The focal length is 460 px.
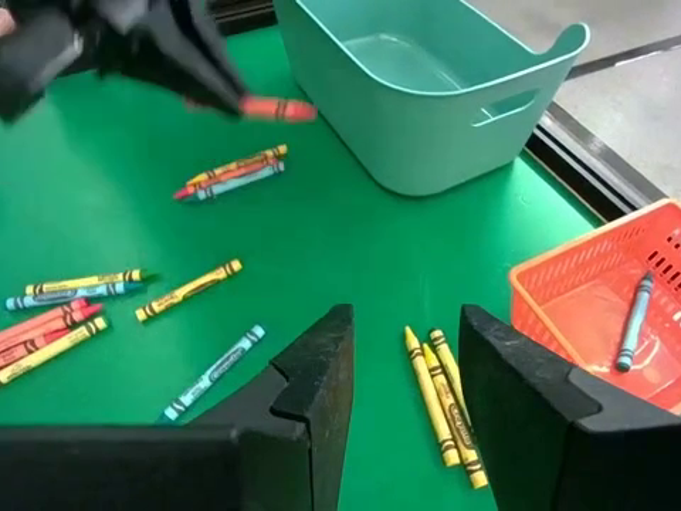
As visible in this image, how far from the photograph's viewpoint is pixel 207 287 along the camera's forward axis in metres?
0.35

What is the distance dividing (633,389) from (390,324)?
164 millimetres

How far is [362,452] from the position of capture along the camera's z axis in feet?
0.90

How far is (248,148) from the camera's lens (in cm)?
43.6

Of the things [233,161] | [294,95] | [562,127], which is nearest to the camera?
[233,161]

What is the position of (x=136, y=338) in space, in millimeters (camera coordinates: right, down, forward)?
(-138, 56, 323)

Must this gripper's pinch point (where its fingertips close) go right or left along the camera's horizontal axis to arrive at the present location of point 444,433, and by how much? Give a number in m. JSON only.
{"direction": "right", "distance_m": 0.045}

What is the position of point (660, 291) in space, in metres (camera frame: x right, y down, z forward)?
(0.239, 0.027, 0.329)

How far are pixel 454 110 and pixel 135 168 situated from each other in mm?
285

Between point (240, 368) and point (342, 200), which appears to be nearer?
point (240, 368)

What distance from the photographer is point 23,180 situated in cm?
41.4

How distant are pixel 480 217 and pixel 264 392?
34.3cm

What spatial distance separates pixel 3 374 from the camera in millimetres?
304

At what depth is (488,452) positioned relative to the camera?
0.285 ft

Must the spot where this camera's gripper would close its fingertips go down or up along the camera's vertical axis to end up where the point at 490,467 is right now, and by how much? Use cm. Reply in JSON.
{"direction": "down", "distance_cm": 2.3}

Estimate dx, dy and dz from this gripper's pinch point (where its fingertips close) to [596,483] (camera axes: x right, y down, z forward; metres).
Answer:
(0.013, 0.010, -0.055)

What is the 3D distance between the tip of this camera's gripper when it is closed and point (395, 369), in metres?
0.21

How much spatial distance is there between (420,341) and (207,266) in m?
0.17

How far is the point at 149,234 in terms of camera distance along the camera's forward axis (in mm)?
377

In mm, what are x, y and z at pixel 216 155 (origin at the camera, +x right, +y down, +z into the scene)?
(-113, -91, 430)

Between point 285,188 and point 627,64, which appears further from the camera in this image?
point 627,64

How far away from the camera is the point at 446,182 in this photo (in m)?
0.38

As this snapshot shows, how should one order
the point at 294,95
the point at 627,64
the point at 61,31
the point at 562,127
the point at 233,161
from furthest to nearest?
the point at 627,64
the point at 562,127
the point at 294,95
the point at 233,161
the point at 61,31

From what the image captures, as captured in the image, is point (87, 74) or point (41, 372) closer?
point (41, 372)

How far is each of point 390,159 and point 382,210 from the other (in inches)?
1.91

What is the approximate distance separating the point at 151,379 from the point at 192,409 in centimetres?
3.7

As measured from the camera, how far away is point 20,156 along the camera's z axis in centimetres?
43.2
